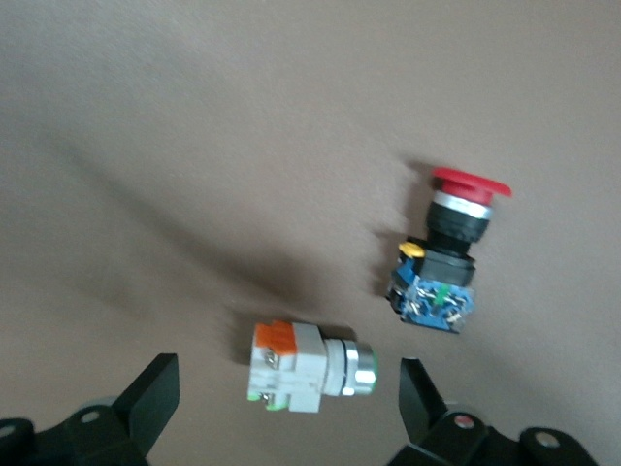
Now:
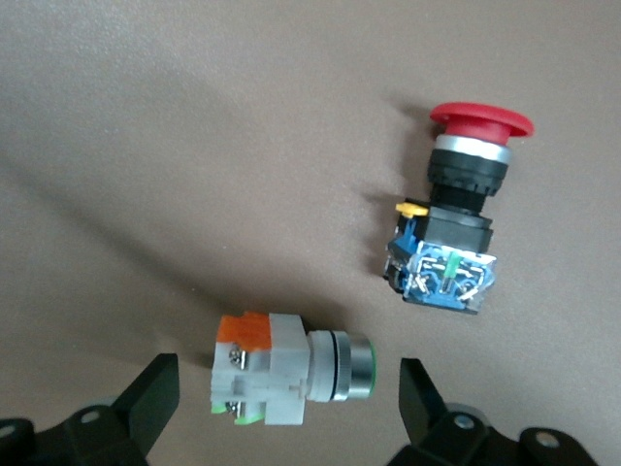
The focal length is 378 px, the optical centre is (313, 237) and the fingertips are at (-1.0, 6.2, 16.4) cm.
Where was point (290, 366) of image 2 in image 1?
[311, 367]
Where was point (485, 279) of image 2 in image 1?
[467, 306]
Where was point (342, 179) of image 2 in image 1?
[356, 218]
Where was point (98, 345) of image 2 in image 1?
[157, 340]
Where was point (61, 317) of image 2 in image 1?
[130, 315]
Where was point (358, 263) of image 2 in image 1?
[366, 286]
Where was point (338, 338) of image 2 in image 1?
[347, 346]
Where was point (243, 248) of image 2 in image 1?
[274, 270]
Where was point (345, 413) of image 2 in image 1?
[352, 405]
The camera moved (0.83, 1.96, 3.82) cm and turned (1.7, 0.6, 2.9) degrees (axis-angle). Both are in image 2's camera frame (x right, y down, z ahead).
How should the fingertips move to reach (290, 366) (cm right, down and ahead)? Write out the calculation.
Match in image 1: (311, 367)
Lens distortion: small
Without the rotation = (311, 367) rotated by (-1.7, -0.6, -2.9) degrees = (314, 380)
Disparity in x = 314 − 290 = 24 px
Pixels from centre = 314 − 313 = 1 px
Depth = (focal length × move right − pixels from centre × move ahead) / disparity = (378 × 0.83 − 1 × 3.82) / 24 = (313.74 − 3.82) / 24 = 309.92 / 24 = 12.9 cm
Right of the camera = (x − centre x) × depth / focal length = (290 − 313) × 12.9 / 378 = -0.8 cm
Down from the camera = (y − centre y) × depth / focal length = (366 − 237) × 12.9 / 378 = 4.4 cm
Offset = (right, down, depth) − fingertips = (-0.8, 4.4, 12.9) − (-1.0, 6.2, 16.4) = (0.2, -1.8, -3.5) cm
Is that point where the fingertips would close? no
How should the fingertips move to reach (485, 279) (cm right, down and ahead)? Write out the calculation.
Match in image 1: (467, 306)
Lens distortion: small
Without the rotation = (467, 306) rotated by (-1.7, -0.6, -2.9) degrees = (467, 310)
Disparity in y = 310 − 279 = 31 px
Pixels from centre = 310 − 237 = 73 px
Depth = (focal length × move down − pixels from centre × move ahead) / disparity = (378 × 1.96 − 73 × 3.82) / 31 = (740.88 − 278.86) / 31 = 462.02 / 31 = 14.9 cm
Right of the camera = (x − centre x) × depth / focal length = (485 − 313) × 14.9 / 378 = 6.8 cm
Down from the camera = (y − centre y) × depth / focal length = (279 − 237) × 14.9 / 378 = 1.7 cm
Offset = (right, down, depth) − fingertips = (6.8, 1.7, 14.9) − (-1.0, 6.2, 16.4) = (7.8, -4.5, -1.5) cm
Is that point where the fingertips would close? no
